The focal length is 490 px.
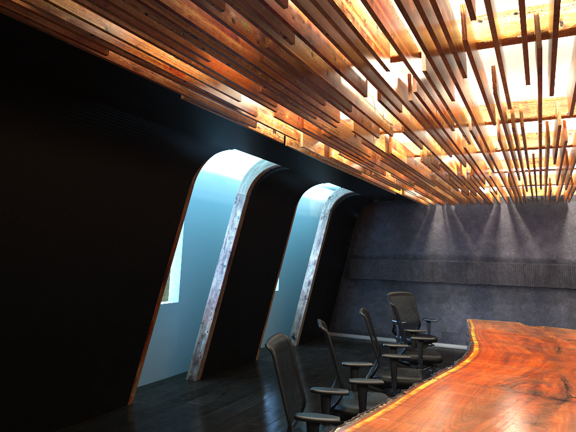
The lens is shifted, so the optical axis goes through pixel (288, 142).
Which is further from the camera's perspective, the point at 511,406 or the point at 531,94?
the point at 531,94

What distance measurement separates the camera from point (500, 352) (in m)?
5.43

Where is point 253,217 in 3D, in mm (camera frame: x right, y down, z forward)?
(-532, 1168, 7587)

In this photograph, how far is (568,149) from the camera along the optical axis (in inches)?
313

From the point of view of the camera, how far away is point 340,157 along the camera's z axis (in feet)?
19.3

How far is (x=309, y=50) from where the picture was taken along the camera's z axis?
9.72 ft

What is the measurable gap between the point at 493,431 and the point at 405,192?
20.3 ft

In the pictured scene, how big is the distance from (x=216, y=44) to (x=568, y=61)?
3.37 m

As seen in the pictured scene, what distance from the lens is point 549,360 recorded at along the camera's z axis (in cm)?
507

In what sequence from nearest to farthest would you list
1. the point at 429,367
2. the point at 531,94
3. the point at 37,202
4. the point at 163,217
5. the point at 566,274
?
the point at 37,202, the point at 531,94, the point at 163,217, the point at 429,367, the point at 566,274

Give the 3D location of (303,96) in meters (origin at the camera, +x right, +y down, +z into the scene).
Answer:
(0.11, -0.32, 3.52)

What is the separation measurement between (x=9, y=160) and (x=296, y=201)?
531cm

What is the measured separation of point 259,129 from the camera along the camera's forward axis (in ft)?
15.1

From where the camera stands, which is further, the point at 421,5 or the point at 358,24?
the point at 358,24

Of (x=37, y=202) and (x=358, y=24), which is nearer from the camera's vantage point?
(x=358, y=24)

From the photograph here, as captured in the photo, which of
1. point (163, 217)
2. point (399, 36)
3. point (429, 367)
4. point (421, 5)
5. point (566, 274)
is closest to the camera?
point (421, 5)

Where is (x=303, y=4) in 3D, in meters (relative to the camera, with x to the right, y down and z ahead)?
(0.07, -0.62, 2.24)

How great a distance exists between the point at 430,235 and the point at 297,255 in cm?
301

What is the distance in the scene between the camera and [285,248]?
877cm

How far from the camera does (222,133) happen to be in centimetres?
519

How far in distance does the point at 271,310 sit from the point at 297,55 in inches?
328

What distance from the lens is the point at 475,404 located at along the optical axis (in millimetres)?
3469

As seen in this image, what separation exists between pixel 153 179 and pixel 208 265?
324 centimetres
